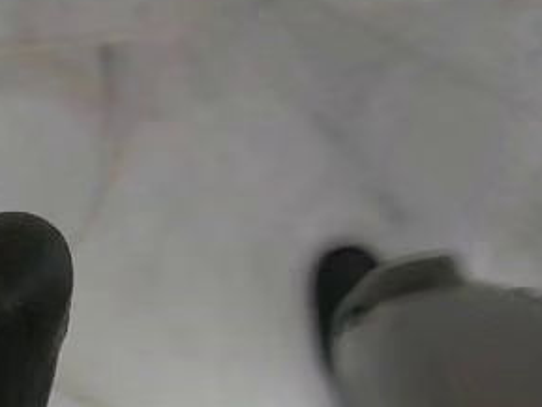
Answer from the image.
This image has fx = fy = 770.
### I'd like the distance from the camera to the surface at (173, 286). Give it in centimeters. A rough figure will do. Reply in plain English.
62cm, roughly.

### From where this photo was taken, how far away is the surface at (66, 21), in centimeters? A rough figure will do. Reply in plain English.
Approximately 61cm.

### Camera-to-surface at (271, 314) range, in centimeters? A rough figure will do. Reply in plain English.
I'd say 62cm.

### Please report the distance between the lens and the surface at (119, 75). Give it in centimeters. A rough figure will do. Reply in plain English.
Looks like 61cm.

